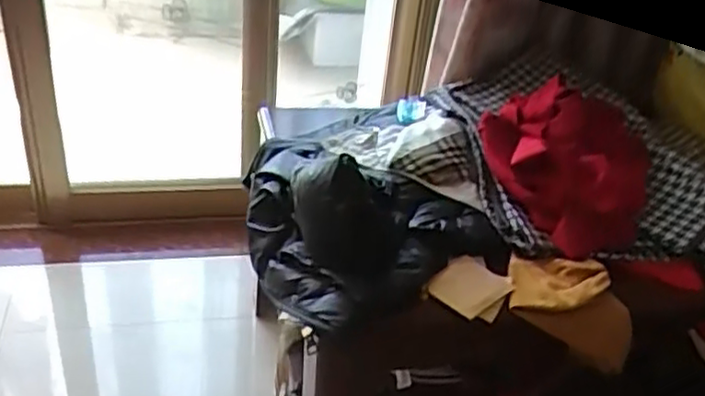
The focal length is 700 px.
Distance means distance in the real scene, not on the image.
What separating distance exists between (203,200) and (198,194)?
1.8cm

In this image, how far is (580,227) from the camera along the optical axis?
89.5cm

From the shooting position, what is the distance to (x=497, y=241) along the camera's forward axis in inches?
35.91

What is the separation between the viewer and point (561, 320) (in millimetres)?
833

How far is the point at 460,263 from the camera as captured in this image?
34.36 inches

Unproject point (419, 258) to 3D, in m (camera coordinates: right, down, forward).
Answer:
(0.081, 0.073, 0.850)

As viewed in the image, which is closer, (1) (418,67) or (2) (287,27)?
(1) (418,67)

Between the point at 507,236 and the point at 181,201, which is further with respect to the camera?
the point at 181,201

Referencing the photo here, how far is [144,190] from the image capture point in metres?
1.53

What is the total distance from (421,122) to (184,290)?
2.759 ft

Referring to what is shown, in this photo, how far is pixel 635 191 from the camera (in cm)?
92.4

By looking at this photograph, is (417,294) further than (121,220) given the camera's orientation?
No

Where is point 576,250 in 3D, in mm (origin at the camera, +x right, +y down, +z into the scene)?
(287, 67, 897)

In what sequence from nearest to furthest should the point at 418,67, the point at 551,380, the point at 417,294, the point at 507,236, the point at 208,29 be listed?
the point at 417,294, the point at 507,236, the point at 551,380, the point at 418,67, the point at 208,29

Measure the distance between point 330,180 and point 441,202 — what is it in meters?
0.21

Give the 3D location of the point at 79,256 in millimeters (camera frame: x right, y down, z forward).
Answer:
(-582, 125, 1493)

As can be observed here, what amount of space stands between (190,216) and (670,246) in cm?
100.1

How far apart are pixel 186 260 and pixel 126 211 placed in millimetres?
168

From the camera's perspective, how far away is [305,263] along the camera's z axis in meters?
0.83

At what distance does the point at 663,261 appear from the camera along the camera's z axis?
900 millimetres

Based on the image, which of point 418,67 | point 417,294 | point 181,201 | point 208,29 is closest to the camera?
point 417,294

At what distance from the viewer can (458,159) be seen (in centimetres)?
98.0

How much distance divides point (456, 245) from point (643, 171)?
0.28m
